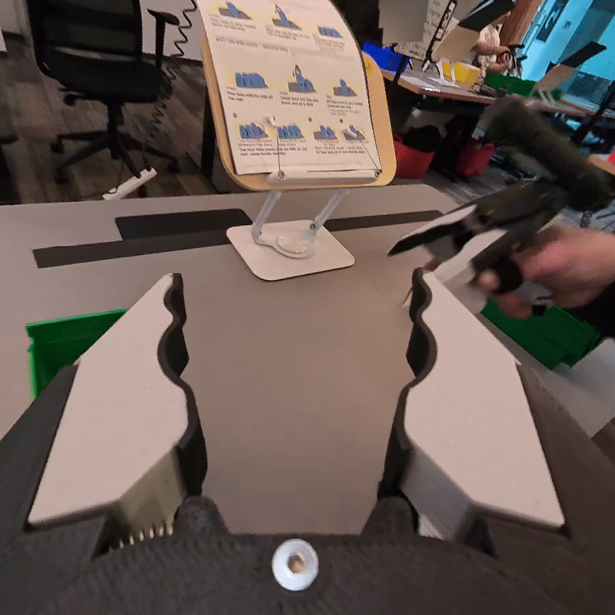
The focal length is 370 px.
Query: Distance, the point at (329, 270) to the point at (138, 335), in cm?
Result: 62.5
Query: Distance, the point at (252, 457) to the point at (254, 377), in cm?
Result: 10.8
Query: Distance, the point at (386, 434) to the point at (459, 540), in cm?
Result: 43.3
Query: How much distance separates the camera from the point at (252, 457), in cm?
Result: 40.6
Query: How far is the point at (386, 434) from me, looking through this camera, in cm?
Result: 47.3
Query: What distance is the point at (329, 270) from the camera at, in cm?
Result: 71.0
